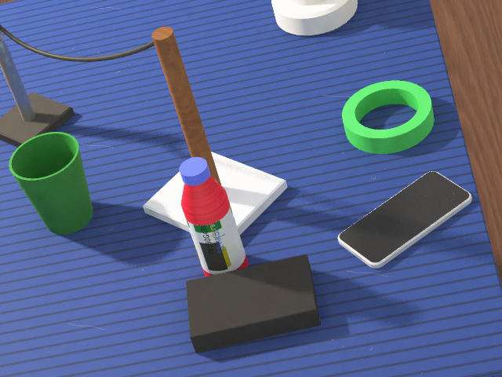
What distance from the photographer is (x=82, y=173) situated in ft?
5.304

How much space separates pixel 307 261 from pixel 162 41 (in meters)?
0.278

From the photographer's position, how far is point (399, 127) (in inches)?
63.77

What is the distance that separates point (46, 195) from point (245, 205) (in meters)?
0.227

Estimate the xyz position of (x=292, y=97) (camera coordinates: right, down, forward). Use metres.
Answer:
(0.052, -0.113, 1.746)

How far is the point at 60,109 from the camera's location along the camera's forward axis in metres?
1.811

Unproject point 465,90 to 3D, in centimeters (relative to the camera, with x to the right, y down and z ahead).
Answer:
(41.3, -18.8, 269.4)

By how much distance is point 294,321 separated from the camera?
4.731 ft

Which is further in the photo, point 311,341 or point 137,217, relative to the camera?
point 137,217

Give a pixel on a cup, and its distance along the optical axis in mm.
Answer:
(59, 189), 1592 mm

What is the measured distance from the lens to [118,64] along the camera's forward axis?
188.5 cm

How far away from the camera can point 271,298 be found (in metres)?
1.460

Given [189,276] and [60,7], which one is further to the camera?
[60,7]

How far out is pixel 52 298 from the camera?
157.0 centimetres

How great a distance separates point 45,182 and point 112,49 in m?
0.384

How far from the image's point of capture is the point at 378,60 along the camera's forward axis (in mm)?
1765

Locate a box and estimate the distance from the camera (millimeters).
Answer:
(252, 303), 1460 millimeters

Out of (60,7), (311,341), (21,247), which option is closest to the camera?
(311,341)

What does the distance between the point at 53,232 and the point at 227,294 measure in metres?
0.277
